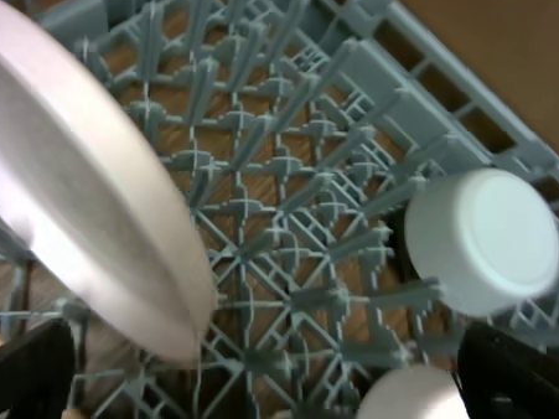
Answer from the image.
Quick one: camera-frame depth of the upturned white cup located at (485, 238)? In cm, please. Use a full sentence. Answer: From where the picture was taken, the upturned white cup located at (485, 238) is about 28.0 cm away.
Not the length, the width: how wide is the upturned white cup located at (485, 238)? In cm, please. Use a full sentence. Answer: Width-wise, the upturned white cup located at (485, 238) comes in at 11.2 cm.
